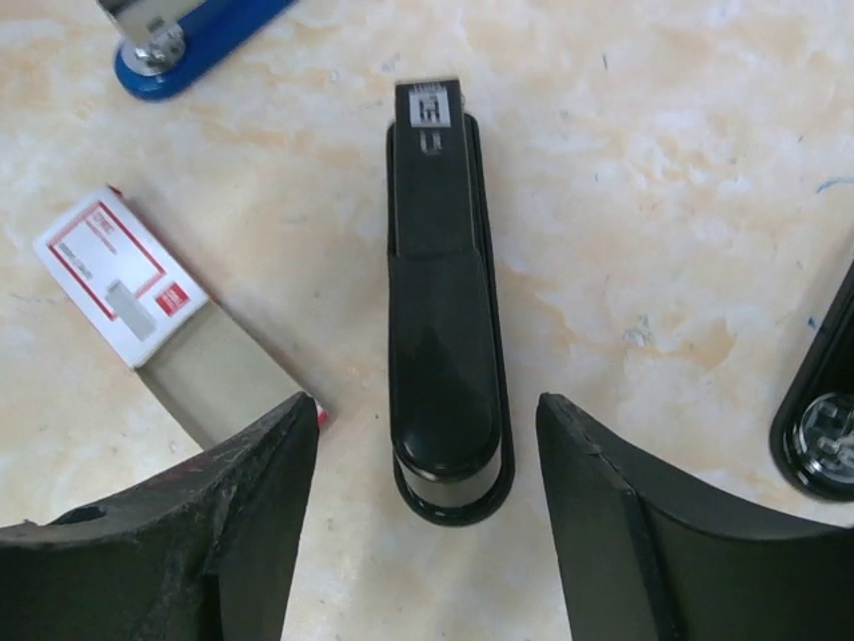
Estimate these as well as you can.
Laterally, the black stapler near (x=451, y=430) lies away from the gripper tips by 5 millimeters right.
